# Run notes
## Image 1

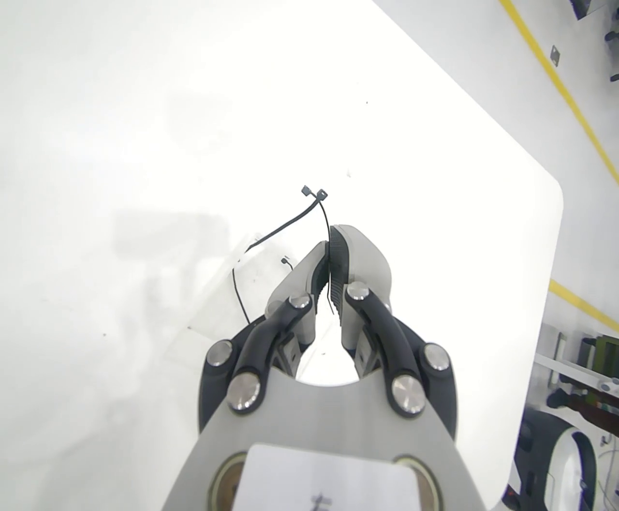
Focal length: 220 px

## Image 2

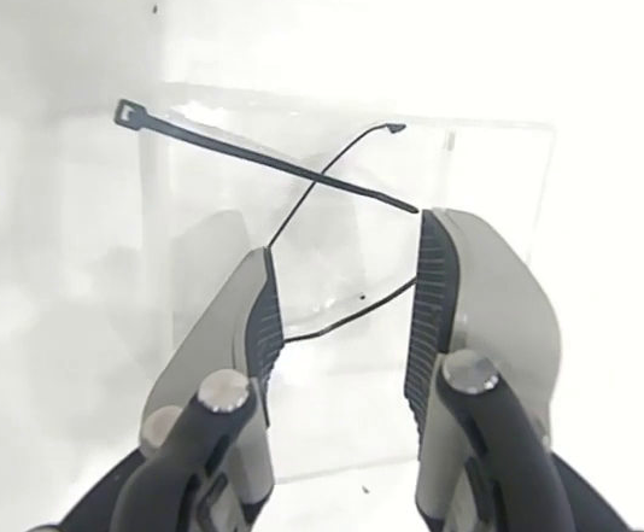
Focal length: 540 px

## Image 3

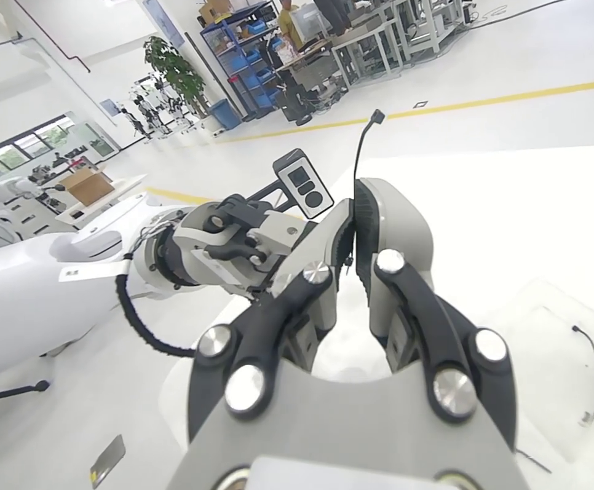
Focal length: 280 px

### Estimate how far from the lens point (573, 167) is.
about 12.5 inches

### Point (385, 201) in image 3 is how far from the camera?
about 3.8 inches

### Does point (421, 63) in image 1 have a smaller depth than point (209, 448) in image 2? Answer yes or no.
no

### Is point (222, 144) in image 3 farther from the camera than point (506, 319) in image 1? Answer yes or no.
yes

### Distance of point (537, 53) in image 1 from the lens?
about 60.1 inches

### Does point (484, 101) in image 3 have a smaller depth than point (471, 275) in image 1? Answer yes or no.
no

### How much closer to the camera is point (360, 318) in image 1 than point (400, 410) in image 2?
4.7 inches

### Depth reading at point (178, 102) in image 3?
about 232.4 inches

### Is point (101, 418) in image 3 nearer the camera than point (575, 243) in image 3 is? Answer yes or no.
no

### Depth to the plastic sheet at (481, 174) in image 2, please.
about 6.8 inches

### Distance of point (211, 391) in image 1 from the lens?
about 2.5 inches

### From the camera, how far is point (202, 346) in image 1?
about 6.9 inches

